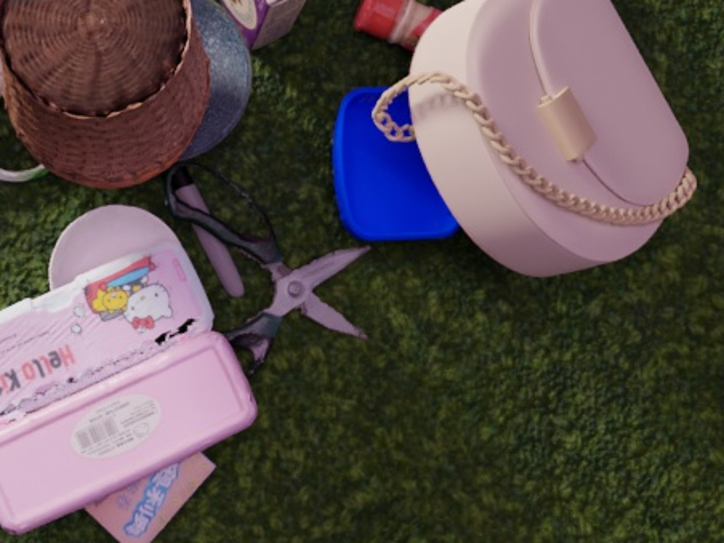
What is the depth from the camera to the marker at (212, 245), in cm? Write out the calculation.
Edges: (168, 173), (244, 295)
Physical size across the line of sight: about 10.9 cm
Size in the image = sqrt((244 - 168)^2 + (295 - 173)^2) = 144 px
Focal length: about 1470 px
Depth = focal length * physical size / size in the image = 1470 * 10.9 / 144 = 111.3 cm
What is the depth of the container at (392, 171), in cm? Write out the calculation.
Edges: (357, 88), (437, 239)
Physical size across the line of sight: about 13.0 cm
Size in the image = sqrt((437 - 357)^2 + (239 - 88)^2) = 171 px
Depth = focal length * physical size / size in the image = 1470 * 13.0 / 171 = 111.8 cm
